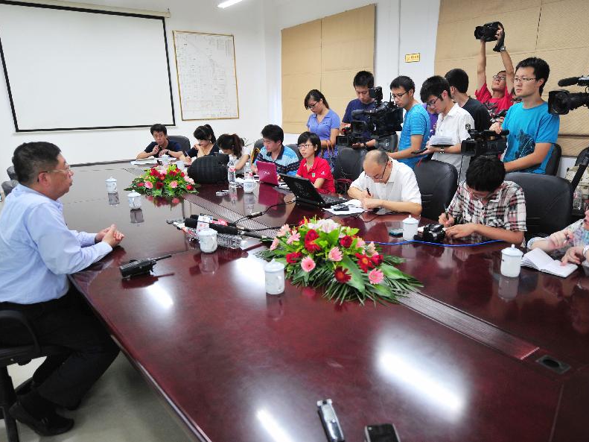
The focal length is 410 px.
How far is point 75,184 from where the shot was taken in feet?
12.0

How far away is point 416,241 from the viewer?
1.90 m

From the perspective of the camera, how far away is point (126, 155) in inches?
262

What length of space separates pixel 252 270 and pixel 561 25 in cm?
384

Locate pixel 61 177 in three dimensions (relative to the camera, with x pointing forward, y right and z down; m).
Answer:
(1.78, -0.98, -0.18)

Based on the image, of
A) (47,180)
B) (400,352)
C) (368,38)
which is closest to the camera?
(400,352)

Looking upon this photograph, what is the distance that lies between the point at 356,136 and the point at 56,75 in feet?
15.2

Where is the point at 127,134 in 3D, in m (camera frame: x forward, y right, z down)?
(6.57, -2.60, -1.35)

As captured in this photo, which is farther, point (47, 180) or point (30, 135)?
point (30, 135)

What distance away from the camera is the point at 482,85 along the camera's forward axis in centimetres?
417

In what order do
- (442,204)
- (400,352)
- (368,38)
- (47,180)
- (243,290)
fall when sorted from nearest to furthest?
(400,352)
(243,290)
(47,180)
(442,204)
(368,38)

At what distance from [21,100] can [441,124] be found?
5515 millimetres

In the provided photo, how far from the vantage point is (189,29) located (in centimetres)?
674

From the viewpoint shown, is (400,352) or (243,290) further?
(243,290)

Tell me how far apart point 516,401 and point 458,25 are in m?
4.56

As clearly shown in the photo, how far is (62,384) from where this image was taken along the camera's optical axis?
170 cm

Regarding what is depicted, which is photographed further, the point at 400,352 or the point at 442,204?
the point at 442,204

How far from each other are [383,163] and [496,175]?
71 centimetres

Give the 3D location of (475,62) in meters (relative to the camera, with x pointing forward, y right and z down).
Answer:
(4.36, 1.93, -1.69)

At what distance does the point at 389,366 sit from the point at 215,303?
2.03ft

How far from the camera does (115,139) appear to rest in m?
6.47

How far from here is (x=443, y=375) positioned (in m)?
0.99

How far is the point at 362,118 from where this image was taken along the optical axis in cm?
370
